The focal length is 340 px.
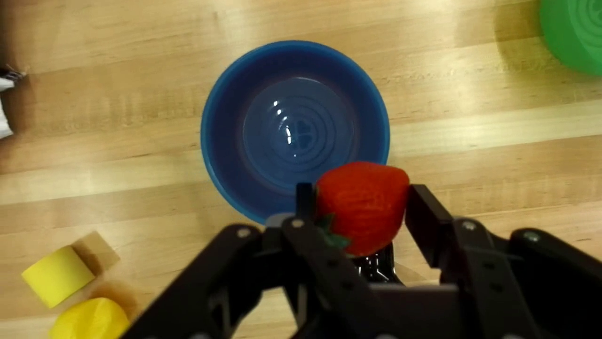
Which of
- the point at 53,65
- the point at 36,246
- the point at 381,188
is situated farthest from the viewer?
the point at 36,246

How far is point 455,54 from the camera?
0.873 feet

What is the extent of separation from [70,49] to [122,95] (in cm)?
5.5

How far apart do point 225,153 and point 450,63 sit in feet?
0.607

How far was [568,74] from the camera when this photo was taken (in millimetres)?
264

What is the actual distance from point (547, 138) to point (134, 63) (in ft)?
1.101

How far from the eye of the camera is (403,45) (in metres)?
0.267

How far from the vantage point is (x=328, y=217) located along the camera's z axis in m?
0.155

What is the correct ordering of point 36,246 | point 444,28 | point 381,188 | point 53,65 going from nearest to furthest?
point 381,188, point 444,28, point 53,65, point 36,246

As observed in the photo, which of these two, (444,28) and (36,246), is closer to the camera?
(444,28)

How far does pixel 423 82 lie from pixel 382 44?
4.3 cm

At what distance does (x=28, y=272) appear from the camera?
0.921 feet

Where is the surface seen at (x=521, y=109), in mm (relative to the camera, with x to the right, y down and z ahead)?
(172, -47, 270)

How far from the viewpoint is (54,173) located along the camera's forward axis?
30.2 centimetres

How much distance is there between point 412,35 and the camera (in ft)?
0.871

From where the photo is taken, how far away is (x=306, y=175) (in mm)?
267

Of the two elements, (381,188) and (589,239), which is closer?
(381,188)

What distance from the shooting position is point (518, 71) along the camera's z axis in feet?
0.871

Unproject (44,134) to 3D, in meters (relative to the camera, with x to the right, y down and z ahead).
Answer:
(-0.220, -0.030, 0.297)

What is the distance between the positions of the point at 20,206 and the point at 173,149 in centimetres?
15.3

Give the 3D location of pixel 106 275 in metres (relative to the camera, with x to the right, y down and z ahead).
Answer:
(-0.177, 0.096, 0.314)

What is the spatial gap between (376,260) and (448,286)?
0.592 ft

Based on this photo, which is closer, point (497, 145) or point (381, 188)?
point (381, 188)
